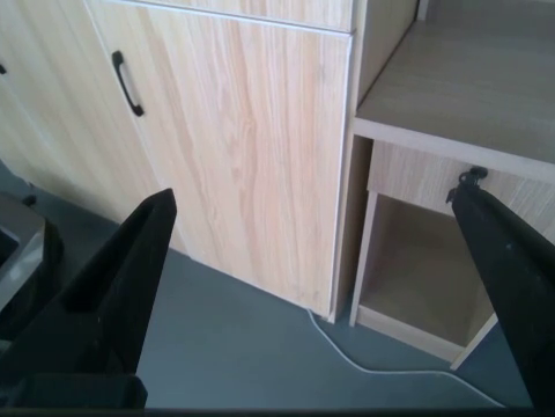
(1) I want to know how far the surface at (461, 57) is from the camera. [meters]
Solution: 0.594
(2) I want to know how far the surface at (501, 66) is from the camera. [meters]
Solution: 0.571
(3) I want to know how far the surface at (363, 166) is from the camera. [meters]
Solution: 0.636
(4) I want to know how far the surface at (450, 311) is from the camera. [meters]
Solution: 0.918
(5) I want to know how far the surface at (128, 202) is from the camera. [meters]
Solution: 1.024
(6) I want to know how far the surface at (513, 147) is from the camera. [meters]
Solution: 0.461
